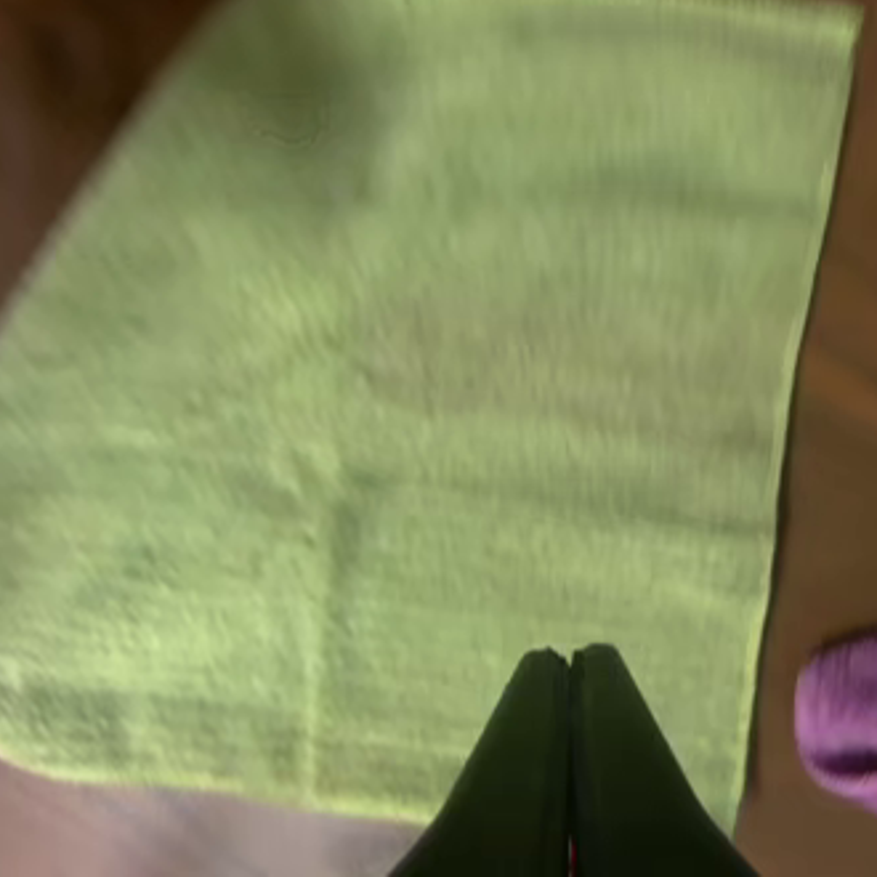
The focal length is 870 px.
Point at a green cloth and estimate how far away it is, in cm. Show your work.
Pixel: (368, 429)
Endpoints: (5, 320), (782, 439)
Size in pixels = √((782 - 5)² + (439 - 320)²) = 786 px
True size ≈ 28.0 cm
Distance = focal length × true size / size in pixels = 870 × 28.0 / 786 = 31.0 cm
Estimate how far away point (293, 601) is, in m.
0.315
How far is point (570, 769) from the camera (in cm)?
7.2
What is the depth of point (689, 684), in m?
0.303
